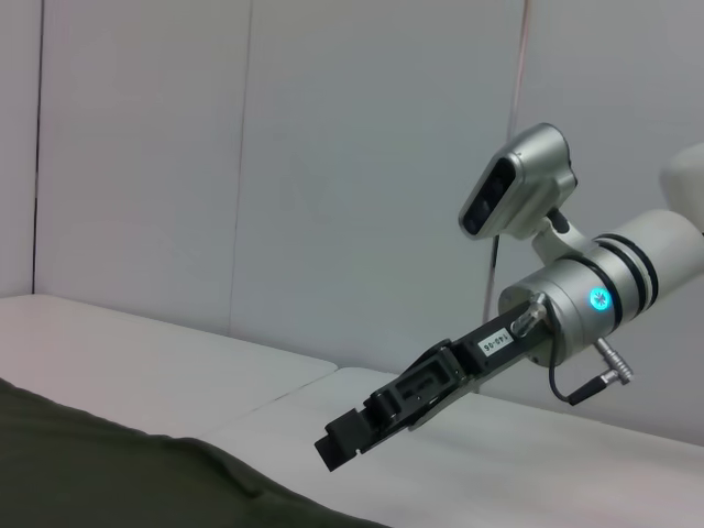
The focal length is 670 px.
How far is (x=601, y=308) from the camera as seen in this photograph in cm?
47.2

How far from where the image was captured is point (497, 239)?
0.820 meters

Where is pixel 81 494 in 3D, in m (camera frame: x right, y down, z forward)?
(-0.194, 0.167, 0.501)

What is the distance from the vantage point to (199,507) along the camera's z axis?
0.495 metres

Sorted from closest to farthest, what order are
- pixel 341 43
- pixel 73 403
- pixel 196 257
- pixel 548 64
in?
pixel 73 403
pixel 548 64
pixel 341 43
pixel 196 257

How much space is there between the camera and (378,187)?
880mm

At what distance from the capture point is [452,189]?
2.749 feet

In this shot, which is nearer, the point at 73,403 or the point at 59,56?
the point at 73,403

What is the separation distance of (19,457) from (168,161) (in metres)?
0.567

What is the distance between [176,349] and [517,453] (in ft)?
1.538

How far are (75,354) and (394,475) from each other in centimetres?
45.4

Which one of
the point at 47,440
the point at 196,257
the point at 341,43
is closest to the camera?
the point at 47,440

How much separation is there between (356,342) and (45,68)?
2.234 ft

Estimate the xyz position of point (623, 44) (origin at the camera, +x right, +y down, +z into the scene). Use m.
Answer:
(0.304, -0.245, 0.739)

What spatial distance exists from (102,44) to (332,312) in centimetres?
55.6

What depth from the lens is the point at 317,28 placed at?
896 mm

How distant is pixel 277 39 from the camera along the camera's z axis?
3.028 feet

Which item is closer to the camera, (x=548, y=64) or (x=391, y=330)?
(x=548, y=64)

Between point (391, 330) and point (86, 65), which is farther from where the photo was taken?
point (86, 65)

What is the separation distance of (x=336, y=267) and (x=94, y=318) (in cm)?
38.5

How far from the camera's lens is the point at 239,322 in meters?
0.999

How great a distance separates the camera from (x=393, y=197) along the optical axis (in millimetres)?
873

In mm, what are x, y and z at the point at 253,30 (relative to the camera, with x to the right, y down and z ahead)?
(-126, -333, 938)
